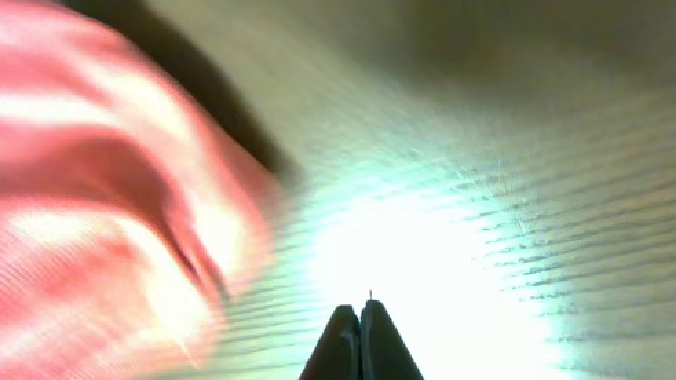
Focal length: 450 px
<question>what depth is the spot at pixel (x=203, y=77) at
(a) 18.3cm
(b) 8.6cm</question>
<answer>a</answer>
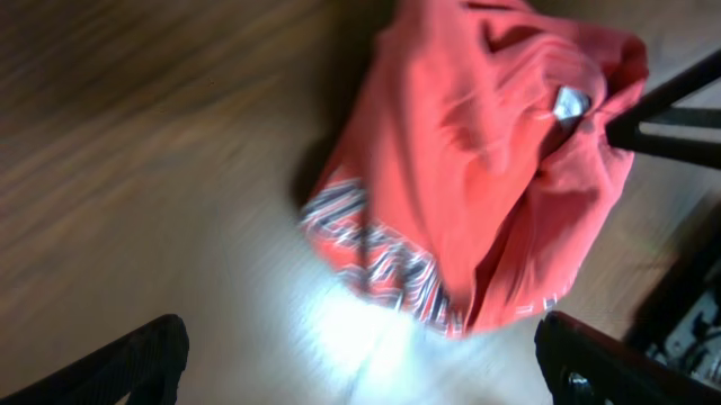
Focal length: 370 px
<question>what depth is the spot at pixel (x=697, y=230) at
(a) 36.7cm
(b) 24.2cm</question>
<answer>a</answer>
